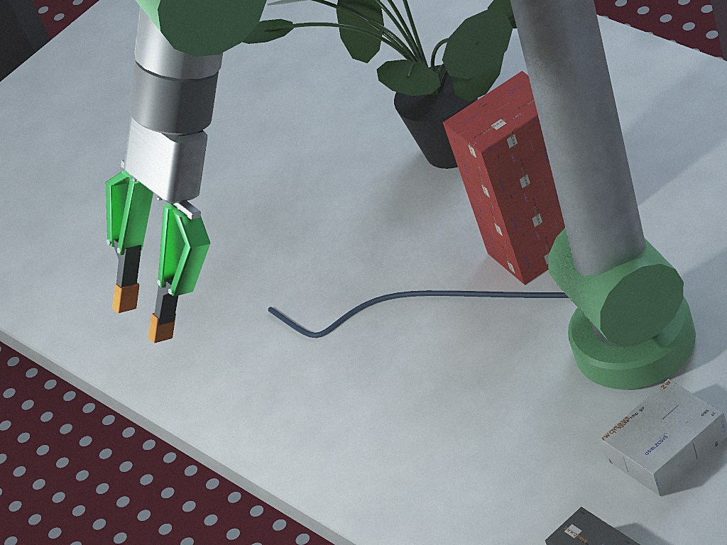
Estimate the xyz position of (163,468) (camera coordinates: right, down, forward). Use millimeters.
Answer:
(-307, 300, 3613)

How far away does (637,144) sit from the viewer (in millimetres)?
2402

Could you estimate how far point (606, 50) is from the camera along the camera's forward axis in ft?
8.28

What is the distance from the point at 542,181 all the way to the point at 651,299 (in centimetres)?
19.6

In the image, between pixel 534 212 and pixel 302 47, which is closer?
pixel 534 212

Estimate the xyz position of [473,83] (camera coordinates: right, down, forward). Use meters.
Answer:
(0.108, -0.187, 2.328)

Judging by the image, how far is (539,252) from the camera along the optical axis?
229.0 centimetres

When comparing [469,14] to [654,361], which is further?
[469,14]

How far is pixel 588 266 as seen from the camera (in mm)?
2097

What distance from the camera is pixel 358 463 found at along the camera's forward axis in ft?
7.21

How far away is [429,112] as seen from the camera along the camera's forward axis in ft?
7.89

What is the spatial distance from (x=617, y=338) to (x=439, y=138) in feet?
1.28

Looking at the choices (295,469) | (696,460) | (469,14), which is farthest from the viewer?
(469,14)

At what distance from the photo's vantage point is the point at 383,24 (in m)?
2.40

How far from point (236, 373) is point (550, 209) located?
1.149ft

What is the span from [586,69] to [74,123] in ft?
2.98

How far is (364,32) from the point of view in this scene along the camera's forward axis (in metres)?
2.37

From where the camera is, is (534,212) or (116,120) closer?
(534,212)

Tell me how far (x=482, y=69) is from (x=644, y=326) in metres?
0.33

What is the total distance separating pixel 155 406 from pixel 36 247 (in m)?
0.32

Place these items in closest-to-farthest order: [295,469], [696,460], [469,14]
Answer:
[696,460] → [295,469] → [469,14]

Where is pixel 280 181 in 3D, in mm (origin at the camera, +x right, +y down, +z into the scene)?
(-88, -98, 2519)

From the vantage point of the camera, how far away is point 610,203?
2042mm
